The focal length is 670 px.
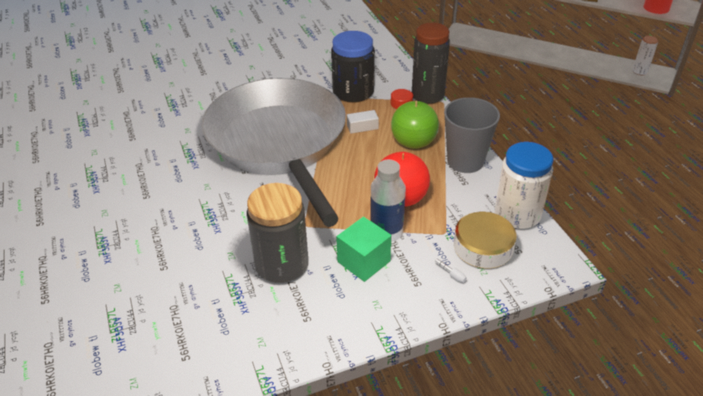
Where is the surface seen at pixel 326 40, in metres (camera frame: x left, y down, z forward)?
(0.051, -0.327, 1.393)

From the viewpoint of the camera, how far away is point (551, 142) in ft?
7.079

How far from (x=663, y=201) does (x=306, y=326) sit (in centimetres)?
146.3

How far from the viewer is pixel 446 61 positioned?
1.170m

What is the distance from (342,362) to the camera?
820mm

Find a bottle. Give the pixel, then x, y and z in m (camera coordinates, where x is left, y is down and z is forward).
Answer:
(388,199), at (-0.051, 0.002, 0.910)

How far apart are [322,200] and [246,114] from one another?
0.339 meters

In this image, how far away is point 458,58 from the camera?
2.541 m

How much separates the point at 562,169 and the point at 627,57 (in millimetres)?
754

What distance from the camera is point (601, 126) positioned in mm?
2216

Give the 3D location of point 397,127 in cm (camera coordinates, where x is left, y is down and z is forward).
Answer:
(-7.5, -11.4, 108.9)

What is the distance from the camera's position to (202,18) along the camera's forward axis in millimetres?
1470

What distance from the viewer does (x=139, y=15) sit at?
148.4 cm

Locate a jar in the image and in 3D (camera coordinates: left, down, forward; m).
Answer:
[430, 63], at (-0.136, -0.232, 1.155)

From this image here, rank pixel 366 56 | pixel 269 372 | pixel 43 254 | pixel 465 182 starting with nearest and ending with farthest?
pixel 269 372, pixel 43 254, pixel 465 182, pixel 366 56

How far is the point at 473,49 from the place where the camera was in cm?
257.5

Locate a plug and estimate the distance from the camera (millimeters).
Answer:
[453, 272], 909 millimeters

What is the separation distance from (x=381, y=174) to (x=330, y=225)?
0.100 metres

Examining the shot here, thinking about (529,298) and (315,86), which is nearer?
(529,298)

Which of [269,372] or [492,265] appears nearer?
[269,372]
